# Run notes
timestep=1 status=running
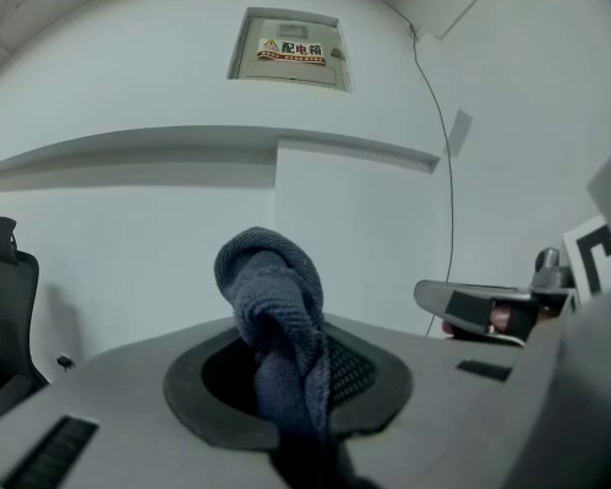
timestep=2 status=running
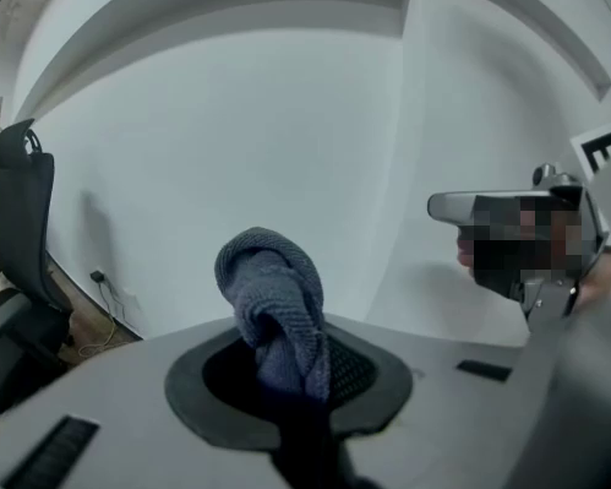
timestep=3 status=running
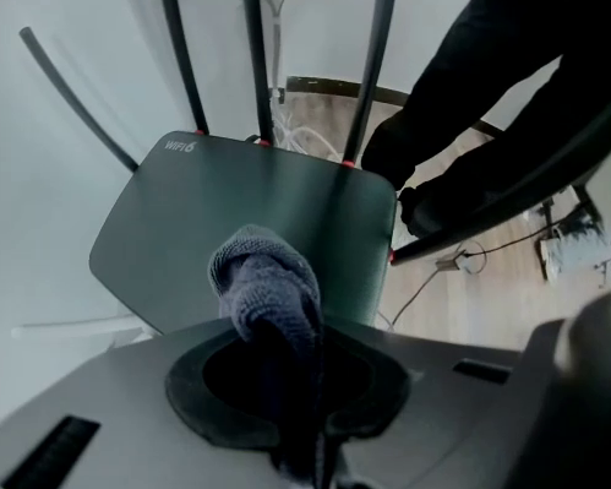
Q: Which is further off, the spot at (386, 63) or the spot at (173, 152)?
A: the spot at (386, 63)
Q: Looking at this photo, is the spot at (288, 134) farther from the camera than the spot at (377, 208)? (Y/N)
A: Y
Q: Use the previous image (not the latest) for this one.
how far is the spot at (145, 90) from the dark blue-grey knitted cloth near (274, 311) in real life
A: around 28.4 inches
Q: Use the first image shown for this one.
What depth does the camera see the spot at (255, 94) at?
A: around 18.5 inches
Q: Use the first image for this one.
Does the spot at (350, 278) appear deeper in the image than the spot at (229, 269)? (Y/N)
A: Y
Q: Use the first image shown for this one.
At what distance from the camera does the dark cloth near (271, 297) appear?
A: around 2.7 inches
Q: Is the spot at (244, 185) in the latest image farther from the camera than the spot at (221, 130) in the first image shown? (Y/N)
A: N
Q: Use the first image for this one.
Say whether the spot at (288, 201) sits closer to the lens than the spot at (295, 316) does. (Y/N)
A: N
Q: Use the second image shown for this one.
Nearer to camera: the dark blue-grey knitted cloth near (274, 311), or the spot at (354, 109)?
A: the dark blue-grey knitted cloth near (274, 311)
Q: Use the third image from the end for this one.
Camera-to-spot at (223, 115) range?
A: around 17.8 inches
